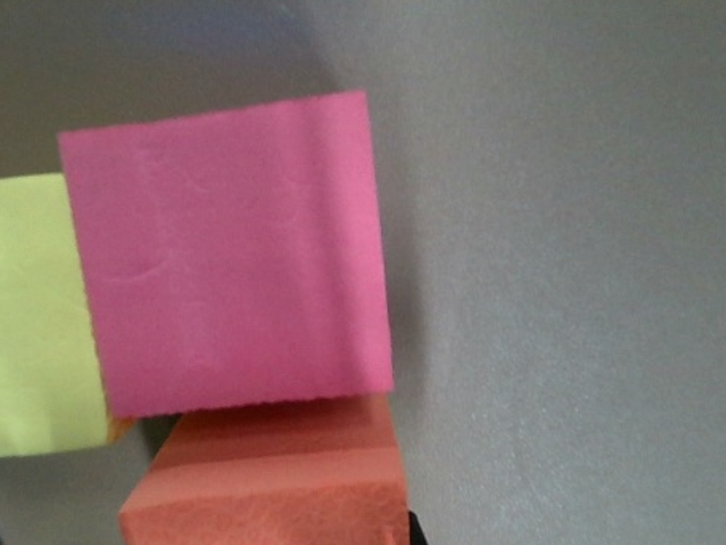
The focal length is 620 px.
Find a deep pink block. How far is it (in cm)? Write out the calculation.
Pixel: (229, 223)
Edges: (84, 277), (381, 240)
Size in the image = √((381 − 84)² + (277 − 240)²) = 299 px
Real size ≈ 5.9 cm
Distance from the camera = focal length × real size / size in the image = 620 × 5.9 / 299 = 12.2 cm
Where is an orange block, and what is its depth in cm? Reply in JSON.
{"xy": [264, 523], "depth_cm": 12.0}
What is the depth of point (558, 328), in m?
0.18
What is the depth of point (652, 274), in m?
0.18
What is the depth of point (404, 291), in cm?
18.1
